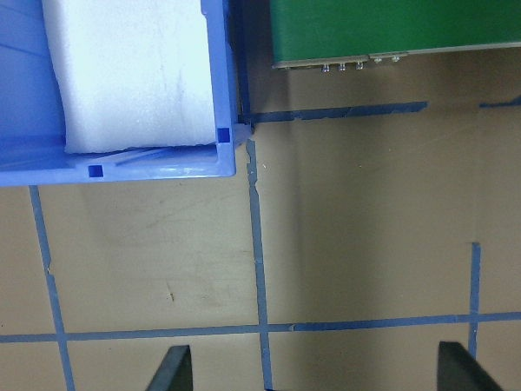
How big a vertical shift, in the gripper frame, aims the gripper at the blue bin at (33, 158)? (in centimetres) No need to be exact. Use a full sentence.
The tool-frame vertical offset from the gripper line to the blue bin comes out to 8 cm up.
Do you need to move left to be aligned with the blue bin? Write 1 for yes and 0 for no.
1
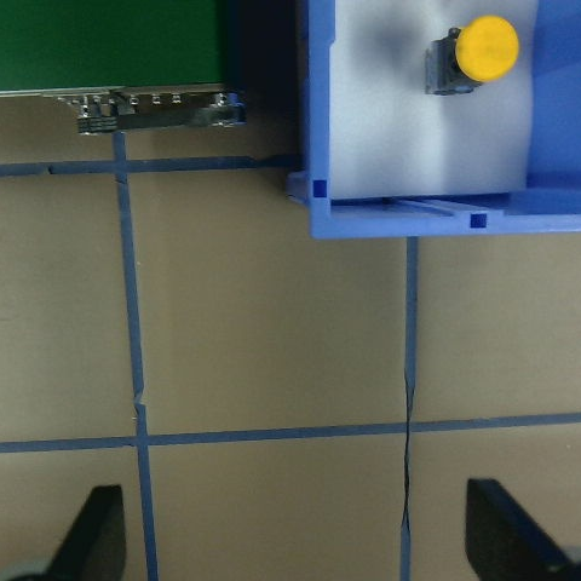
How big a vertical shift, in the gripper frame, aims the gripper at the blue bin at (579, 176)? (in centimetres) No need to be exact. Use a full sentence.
The tool-frame vertical offset from the gripper line to the blue bin comes out to 11 cm up.
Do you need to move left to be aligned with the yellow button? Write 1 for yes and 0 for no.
0
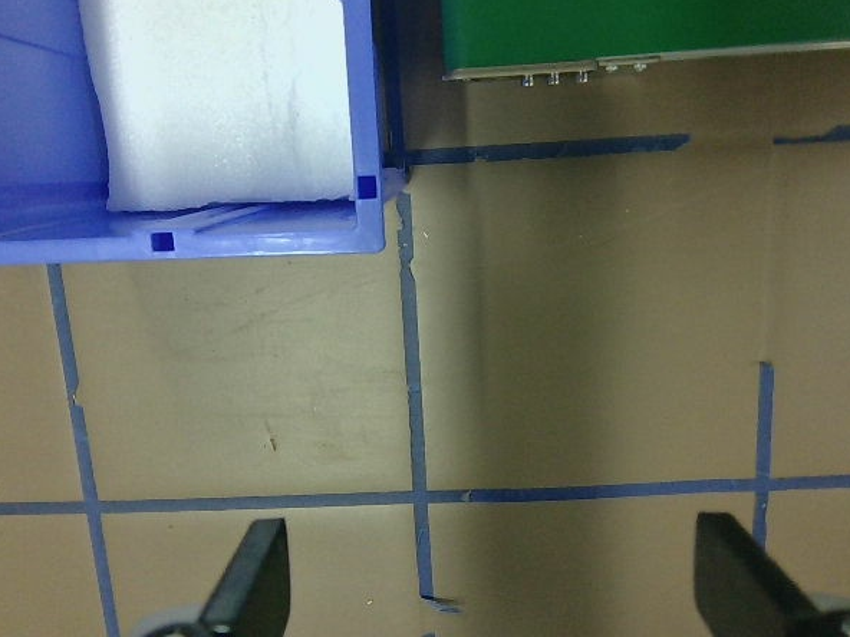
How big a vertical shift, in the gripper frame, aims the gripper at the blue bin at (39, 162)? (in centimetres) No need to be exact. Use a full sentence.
The tool-frame vertical offset from the gripper line to the blue bin comes out to 11 cm up.
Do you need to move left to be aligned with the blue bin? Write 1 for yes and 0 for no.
1
